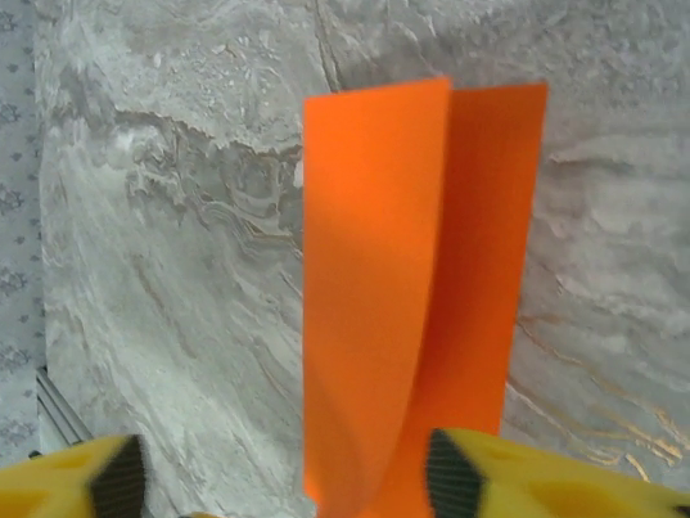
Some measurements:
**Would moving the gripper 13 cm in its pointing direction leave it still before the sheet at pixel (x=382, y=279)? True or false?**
False.

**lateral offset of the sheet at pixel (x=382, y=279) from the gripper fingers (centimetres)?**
Right: 3.6 cm.

